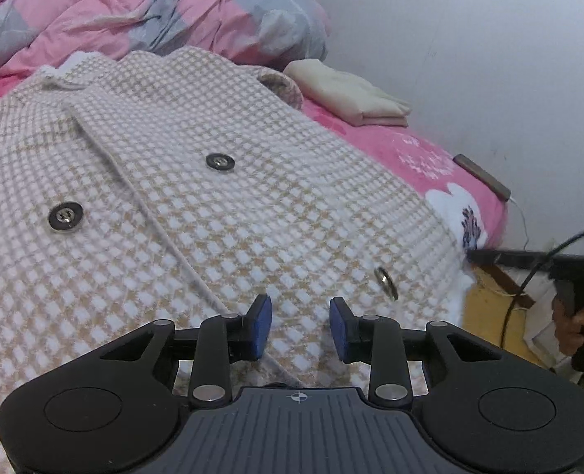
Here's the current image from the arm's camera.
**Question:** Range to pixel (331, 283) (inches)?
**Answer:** Its depth is about 6.8 inches.

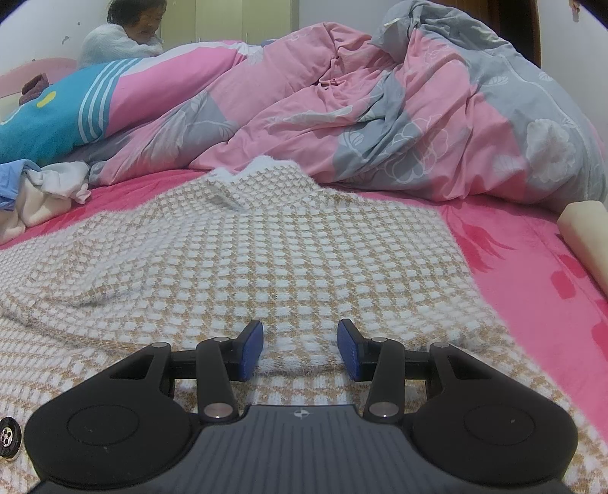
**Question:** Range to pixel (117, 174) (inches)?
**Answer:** Its depth is about 17.2 inches.

